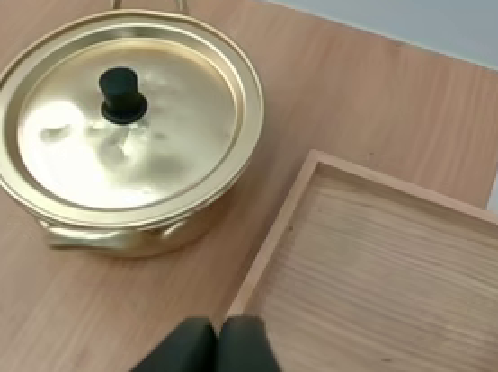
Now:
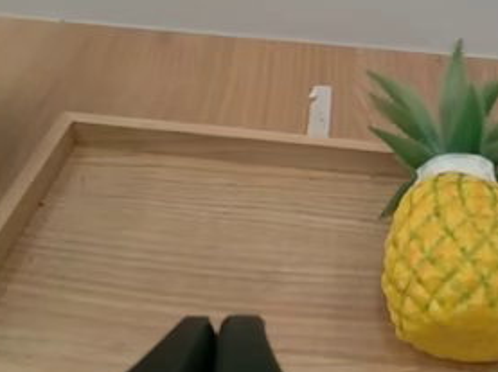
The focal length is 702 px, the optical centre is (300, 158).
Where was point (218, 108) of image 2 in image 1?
[426, 144]
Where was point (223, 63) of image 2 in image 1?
[438, 90]
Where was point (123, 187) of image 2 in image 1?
[347, 224]
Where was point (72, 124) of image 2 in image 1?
[318, 164]
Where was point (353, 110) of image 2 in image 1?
out of view
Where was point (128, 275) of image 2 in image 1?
[344, 306]
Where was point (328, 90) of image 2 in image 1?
out of view
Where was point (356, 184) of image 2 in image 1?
out of view
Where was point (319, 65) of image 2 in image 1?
out of view
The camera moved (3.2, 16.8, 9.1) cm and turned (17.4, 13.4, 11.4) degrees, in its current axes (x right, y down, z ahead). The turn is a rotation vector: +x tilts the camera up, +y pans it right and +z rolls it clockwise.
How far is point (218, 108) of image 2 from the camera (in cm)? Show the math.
Match in image 1: (426, 144)
Lens distortion: small
Without the rotation = (426, 144) rotated by (-17.4, -13.4, -11.4) degrees = (278, 352)
Disparity in y = 352 - 108 = 244 px
Pixels from centre = 352 - 158 = 194 px
Depth = (focal length · move down - pixels from centre · move ahead) / disparity = (702 · 16.8 - 194 · 9.1) / 244 = (11793.6 - 1765.4) / 244 = 10028.2 / 244 = 41.1 cm
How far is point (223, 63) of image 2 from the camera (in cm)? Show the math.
Match in image 1: (438, 90)
Lens distortion: small
Without the rotation = (438, 90) rotated by (-17.4, -13.4, -11.4) degrees = (278, 295)
Disparity in y = 295 - 63 = 232 px
Pixels from centre = 295 - 158 = 137 px
Depth = (focal length · move down - pixels from centre · move ahead) / disparity = (702 · 16.8 - 137 · 9.1) / 232 = (11793.6 - 1246.7) / 232 = 10546.9 / 232 = 45.5 cm
